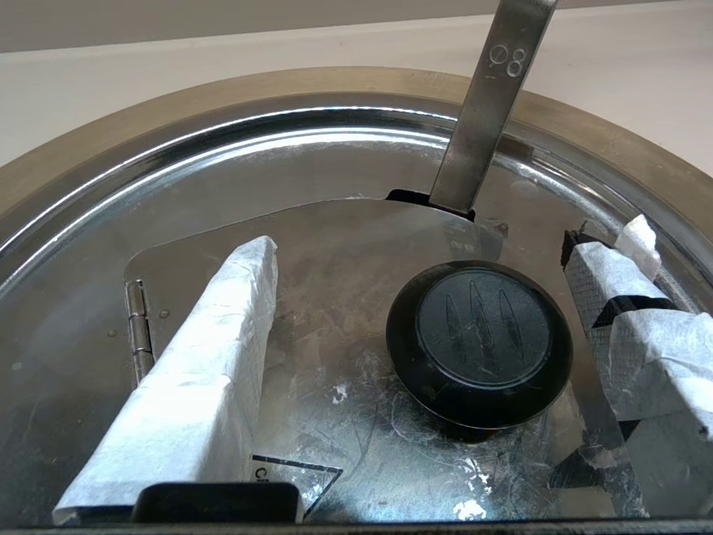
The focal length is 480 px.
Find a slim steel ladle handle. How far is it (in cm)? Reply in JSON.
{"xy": [491, 101], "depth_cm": 14.3}
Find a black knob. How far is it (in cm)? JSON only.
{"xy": [477, 329], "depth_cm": 10.9}
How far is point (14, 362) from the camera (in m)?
0.13
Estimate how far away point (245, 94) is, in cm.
19.0
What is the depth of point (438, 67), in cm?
21.6
